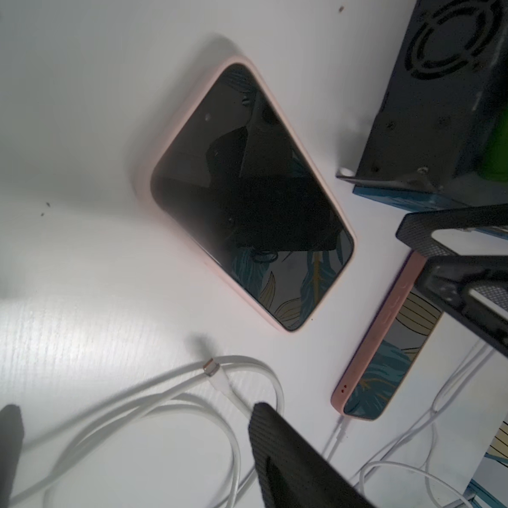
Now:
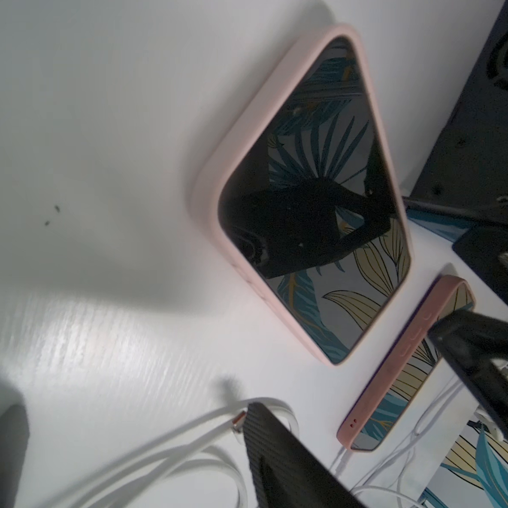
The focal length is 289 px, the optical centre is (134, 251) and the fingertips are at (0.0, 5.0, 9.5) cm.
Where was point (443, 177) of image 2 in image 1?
[379, 157]
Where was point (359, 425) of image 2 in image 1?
[349, 390]
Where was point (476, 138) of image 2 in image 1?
[400, 122]
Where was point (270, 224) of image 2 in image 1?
[205, 198]
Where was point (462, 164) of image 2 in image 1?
[392, 144]
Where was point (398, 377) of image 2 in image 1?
[382, 342]
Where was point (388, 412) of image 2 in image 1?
[384, 380]
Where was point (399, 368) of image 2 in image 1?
[382, 335]
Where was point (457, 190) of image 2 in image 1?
[390, 167]
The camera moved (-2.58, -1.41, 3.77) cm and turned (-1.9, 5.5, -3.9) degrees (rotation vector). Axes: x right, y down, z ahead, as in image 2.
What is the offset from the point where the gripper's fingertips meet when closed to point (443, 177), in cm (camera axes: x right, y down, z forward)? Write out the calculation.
In image 1: (379, 157)
Lens distortion: small
Without the rotation = (379, 157) rotated by (1.9, -5.5, 3.9) degrees = (342, 169)
Parallax in x = 342 - 443 = -101 px
Pixels from centre = 342 - 134 = 208 px
Depth = (focal length * move right - pixels from centre * move ahead) / parallax = (289 * (-2.58) - 208 * 3.77) / (-101) = (-745.62 - 784.16) / (-101) = -1529.78 / (-101) = 15.1 cm
Right of the camera ≈ 16.2 cm
Down from the camera ≈ -3.6 cm
Offset = (right, down, depth) - fingertips = (16.2, -3.6, 15.1) - (0.0, 5.0, 9.5) = (16.2, -8.6, 5.6) cm
Between the fingers? no
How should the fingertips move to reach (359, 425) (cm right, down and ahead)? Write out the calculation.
In image 1: (349, 390)
Lens distortion: small
Without the rotation = (349, 390) rotated by (1.9, -5.5, 3.9) degrees = (297, 383)
Parallax in x = 297 - 359 = -62 px
Pixels from centre = 297 - 134 = 163 px
Depth = (focal length * move right - pixels from centre * move ahead) / parallax = (289 * (-2.58) - 163 * 3.77) / (-62) = (-745.62 - 614.51) / (-62) = -1360.13 / (-62) = 21.9 cm
Right of the camera ≈ 17.1 cm
Down from the camera ≈ 12.4 cm
Offset = (right, down, depth) - fingertips = (17.1, 12.4, 21.9) - (0.0, 5.0, 9.5) = (17.1, 7.4, 12.4) cm
Between the fingers? no
